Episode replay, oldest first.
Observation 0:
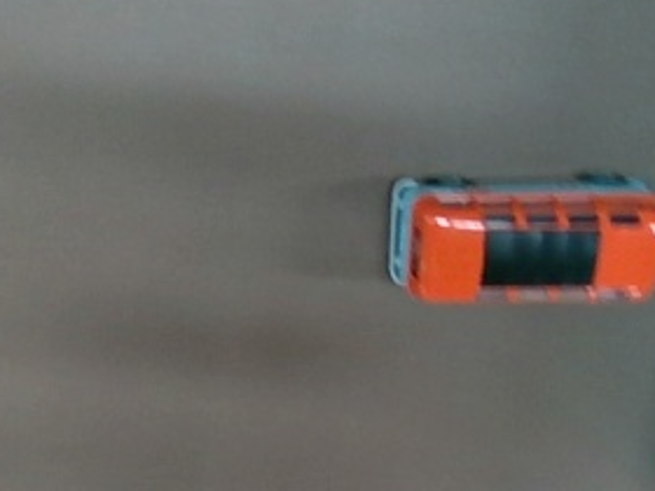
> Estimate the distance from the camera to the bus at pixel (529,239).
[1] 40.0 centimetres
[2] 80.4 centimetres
1
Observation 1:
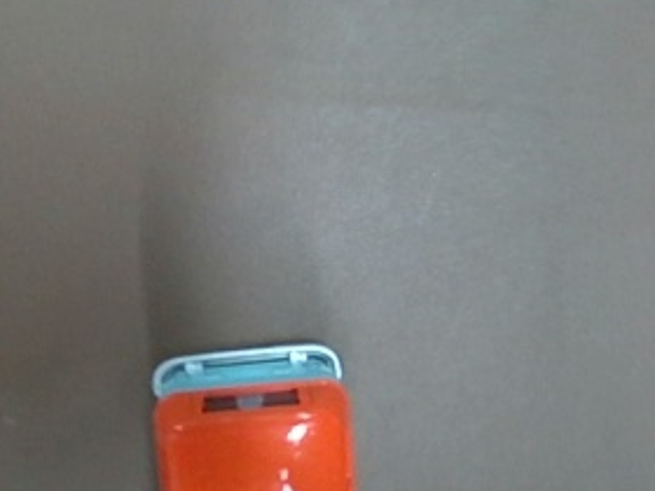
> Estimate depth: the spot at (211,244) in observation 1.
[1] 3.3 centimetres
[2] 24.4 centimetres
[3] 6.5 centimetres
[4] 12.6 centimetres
2
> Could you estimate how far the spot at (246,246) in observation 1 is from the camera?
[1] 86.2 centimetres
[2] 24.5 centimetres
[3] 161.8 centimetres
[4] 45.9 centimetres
2
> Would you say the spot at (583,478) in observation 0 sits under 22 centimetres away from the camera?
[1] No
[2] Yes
1
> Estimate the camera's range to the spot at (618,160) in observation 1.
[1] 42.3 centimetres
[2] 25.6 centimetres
2
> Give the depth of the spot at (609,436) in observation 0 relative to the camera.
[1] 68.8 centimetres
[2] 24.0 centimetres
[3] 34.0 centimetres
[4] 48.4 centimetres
4
